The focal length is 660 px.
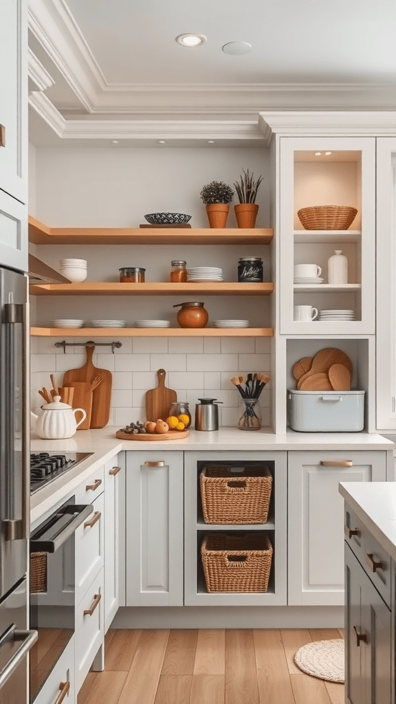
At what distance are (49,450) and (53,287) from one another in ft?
3.37

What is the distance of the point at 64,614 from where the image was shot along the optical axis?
2.11 m

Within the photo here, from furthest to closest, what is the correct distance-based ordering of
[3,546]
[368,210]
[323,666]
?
1. [368,210]
2. [323,666]
3. [3,546]

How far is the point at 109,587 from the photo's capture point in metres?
2.99

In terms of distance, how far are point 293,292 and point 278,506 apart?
3.79ft

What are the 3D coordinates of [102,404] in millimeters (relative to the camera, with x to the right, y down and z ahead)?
(-555, 306, 3824)

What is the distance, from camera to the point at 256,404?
3.71 m

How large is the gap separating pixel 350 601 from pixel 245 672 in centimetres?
94

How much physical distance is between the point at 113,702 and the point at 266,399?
6.13 ft

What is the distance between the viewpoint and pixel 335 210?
355 cm

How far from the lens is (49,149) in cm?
390

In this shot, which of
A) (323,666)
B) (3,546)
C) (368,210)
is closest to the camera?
(3,546)

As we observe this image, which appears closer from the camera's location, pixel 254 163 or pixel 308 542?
pixel 308 542

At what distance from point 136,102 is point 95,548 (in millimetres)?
2533

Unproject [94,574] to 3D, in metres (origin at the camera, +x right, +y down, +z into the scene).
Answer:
(-0.42, 0.90, 2.65)

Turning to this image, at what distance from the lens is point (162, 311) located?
3922 mm

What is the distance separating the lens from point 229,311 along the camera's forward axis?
12.9ft

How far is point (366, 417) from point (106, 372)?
1507 millimetres

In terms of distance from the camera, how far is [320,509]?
3.23 metres

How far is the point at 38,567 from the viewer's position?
188cm

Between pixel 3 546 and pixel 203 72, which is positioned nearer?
pixel 3 546

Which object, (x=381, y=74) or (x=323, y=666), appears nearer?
(x=323, y=666)

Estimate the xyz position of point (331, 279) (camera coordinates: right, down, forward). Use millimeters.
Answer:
(738, -402, 3643)
